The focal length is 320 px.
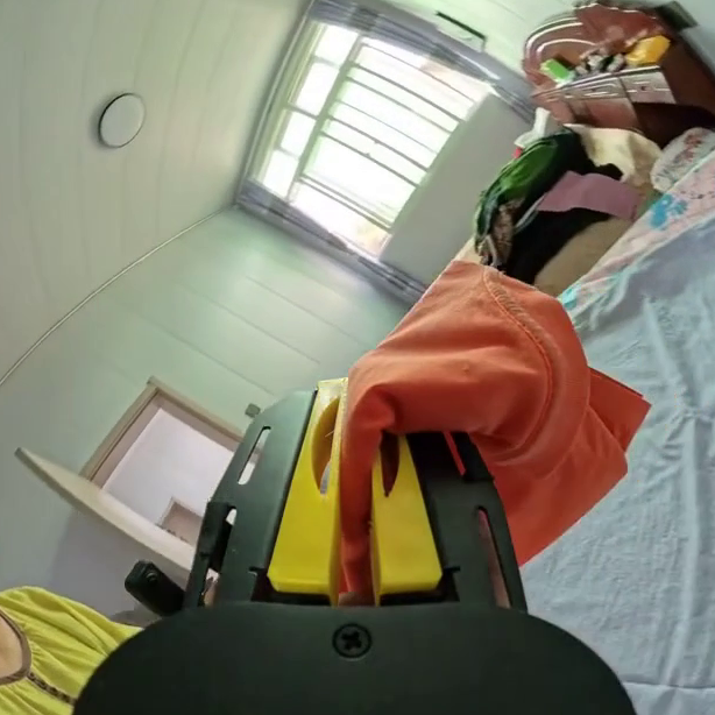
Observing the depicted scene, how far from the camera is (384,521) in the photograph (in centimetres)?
6.7

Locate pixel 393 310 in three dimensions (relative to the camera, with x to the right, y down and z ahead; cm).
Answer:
(32.8, -44.0, 300.0)

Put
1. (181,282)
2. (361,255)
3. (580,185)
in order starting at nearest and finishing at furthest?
1. (580,185)
2. (181,282)
3. (361,255)

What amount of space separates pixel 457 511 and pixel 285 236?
323.3 cm

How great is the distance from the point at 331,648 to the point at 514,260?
1.317m

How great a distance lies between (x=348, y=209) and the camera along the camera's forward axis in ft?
9.081

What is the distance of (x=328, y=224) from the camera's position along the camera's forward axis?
2.925 metres

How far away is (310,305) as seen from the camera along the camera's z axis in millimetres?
2689

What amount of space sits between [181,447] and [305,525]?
216.6 cm

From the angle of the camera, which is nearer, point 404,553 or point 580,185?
point 404,553

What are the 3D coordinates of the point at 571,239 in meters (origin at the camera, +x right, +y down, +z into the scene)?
(0.700, -0.407, 0.913)

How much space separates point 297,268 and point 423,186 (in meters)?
1.272

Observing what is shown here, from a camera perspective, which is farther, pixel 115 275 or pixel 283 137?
pixel 283 137

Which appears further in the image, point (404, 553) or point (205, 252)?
point (205, 252)

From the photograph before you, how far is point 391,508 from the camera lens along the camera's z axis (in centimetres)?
7.0

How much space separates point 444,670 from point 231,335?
2454 millimetres

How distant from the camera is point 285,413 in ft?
0.322

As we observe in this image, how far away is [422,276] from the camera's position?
292.9 centimetres

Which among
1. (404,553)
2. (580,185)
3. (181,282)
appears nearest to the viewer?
(404,553)

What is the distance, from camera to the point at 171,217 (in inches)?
90.13

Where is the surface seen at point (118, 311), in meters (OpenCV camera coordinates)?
(-1.741, -0.380, 2.006)

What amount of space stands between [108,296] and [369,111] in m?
2.423

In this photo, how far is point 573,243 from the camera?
2.991ft
